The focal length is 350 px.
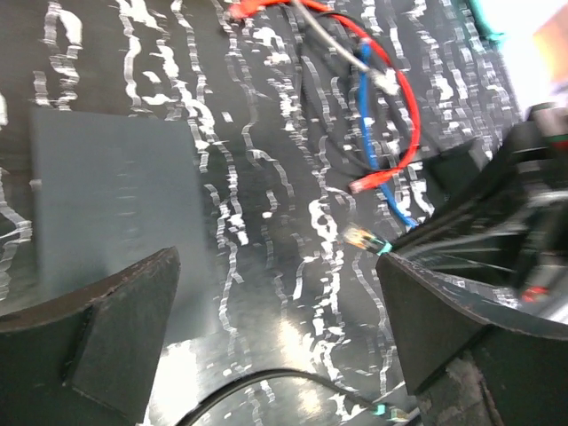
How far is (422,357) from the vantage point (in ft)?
0.35

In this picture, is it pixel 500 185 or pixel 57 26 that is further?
pixel 57 26

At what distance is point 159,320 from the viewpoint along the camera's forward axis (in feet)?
0.41

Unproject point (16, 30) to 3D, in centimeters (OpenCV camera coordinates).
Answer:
(-18.5, -12.8, 23.7)

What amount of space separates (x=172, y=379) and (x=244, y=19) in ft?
1.09

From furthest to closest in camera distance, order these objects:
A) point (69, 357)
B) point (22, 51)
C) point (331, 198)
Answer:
point (331, 198) → point (22, 51) → point (69, 357)

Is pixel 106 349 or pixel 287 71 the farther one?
pixel 287 71

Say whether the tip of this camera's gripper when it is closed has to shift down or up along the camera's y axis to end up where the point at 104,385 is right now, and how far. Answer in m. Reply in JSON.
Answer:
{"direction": "down", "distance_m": 0.024}

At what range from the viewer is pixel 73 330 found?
2.88 inches

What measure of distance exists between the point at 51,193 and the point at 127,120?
70mm

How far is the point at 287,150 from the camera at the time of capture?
0.34 metres

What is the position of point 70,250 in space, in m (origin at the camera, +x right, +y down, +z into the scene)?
(-0.127, 0.020, 0.203)

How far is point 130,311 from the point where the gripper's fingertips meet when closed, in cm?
6.5

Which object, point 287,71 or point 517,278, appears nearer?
point 517,278

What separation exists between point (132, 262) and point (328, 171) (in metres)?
0.22

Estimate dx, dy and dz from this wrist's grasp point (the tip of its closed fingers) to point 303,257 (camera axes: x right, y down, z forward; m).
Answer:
(0.018, 0.019, 0.172)

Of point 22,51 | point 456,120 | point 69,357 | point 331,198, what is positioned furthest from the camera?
point 456,120

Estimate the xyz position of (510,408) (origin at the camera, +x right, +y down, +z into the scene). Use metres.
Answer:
(0.045, 0.039, 0.069)

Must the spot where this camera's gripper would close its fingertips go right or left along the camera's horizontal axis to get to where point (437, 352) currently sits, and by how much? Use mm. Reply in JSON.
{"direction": "right", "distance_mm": 45}

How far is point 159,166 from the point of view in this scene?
24.3 centimetres

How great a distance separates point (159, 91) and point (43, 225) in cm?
14.1

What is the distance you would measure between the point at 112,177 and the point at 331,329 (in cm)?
22.4

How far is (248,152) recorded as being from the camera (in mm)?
315

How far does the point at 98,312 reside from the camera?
0.08 metres

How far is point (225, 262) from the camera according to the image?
0.919 ft

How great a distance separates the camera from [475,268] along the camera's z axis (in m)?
0.22

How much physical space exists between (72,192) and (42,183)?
0.02 m
